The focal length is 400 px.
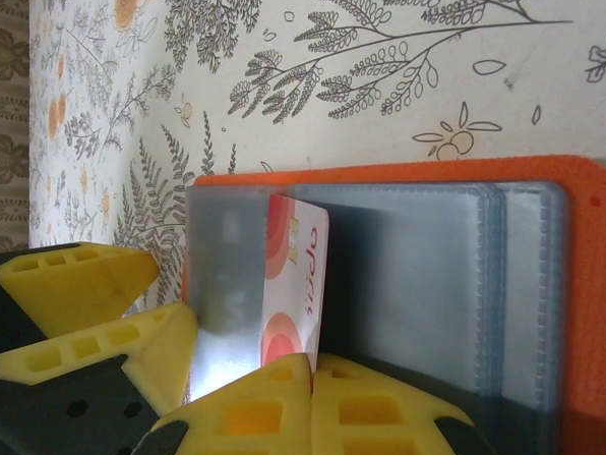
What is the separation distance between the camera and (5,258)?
0.577ft

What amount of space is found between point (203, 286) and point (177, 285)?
0.037m

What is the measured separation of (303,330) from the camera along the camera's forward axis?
96 mm

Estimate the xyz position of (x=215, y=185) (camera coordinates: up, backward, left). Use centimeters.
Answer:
(1.6, -14.9, 3.3)

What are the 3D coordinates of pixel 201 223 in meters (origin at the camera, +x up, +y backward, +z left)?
(0.002, -0.158, 0.040)

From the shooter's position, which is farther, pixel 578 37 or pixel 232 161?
pixel 232 161

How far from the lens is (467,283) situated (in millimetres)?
73

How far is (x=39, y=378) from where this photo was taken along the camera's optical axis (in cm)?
11.3

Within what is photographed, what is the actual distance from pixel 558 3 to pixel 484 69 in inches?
0.62

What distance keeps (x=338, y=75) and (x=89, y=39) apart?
0.875ft

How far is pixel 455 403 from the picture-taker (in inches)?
3.01

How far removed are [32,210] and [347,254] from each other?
0.524m

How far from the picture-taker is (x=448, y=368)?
7.7 cm

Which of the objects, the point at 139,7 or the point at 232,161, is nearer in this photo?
the point at 232,161

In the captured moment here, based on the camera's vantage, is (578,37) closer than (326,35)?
Yes

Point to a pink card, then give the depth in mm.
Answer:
(294, 275), 103 mm

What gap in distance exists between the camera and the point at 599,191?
62 mm

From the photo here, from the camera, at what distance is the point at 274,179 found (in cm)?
13.0
